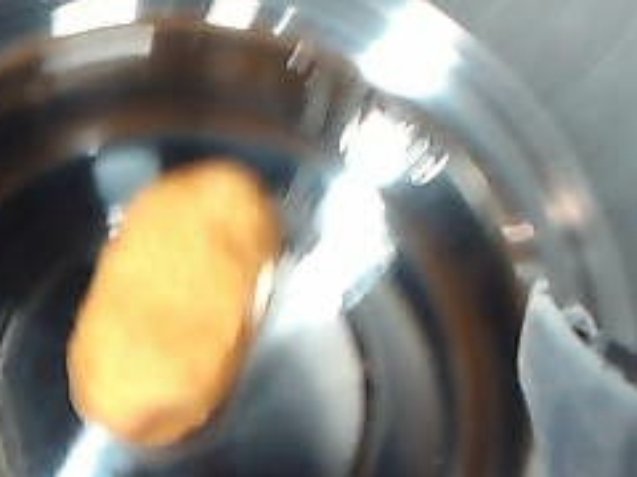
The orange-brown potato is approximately 5 centimeters in width.
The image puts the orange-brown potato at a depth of 35 centimeters.
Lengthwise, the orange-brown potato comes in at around 9 centimeters.
